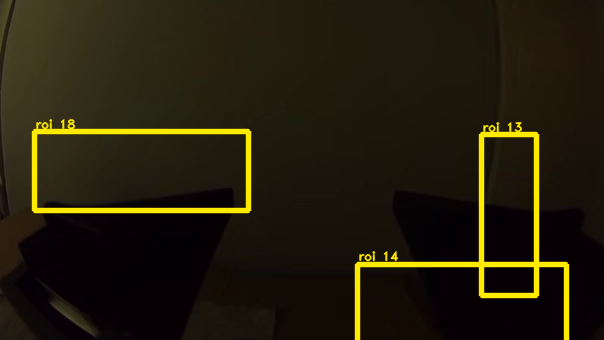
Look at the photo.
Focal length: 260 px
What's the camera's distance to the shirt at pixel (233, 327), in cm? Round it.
38

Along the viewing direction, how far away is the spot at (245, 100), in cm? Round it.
49

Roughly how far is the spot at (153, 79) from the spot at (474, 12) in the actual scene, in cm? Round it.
81

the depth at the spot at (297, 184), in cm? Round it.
54

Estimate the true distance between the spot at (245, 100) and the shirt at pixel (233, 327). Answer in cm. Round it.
44

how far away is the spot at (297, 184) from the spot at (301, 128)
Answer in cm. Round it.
12

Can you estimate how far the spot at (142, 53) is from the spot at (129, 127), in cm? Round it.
18

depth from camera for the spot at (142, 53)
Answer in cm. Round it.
46

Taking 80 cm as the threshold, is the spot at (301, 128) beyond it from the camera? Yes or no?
No

